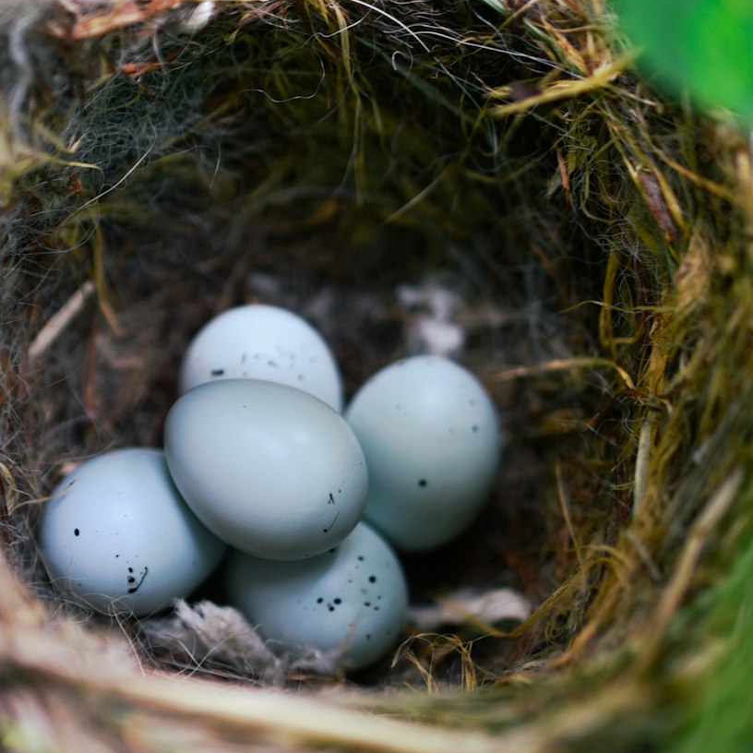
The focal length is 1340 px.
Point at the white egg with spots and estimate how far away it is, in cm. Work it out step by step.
Position in the image: (267, 468)
Opposite edges: (171, 410), (357, 521)
Span in the image = √((357 − 171)² + (521 − 410)²) = 217 px
Physical span ≈ 1.9 cm
Depth = focal length × physical span / span in the image = 1340 × 1.9 / 217 = 11.7 cm
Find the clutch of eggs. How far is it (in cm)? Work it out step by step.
Position in the image: (280, 490)
Opposite edges: (40, 543), (496, 436)
Span in the image = √((496 − 40)² + (543 − 436)²) = 468 px
Physical span ≈ 4.3 cm
Depth = focal length × physical span / span in the image = 1340 × 4.3 / 468 = 12.3 cm
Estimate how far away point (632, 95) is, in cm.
11.5
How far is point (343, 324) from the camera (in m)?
0.145
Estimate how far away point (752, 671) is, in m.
0.079
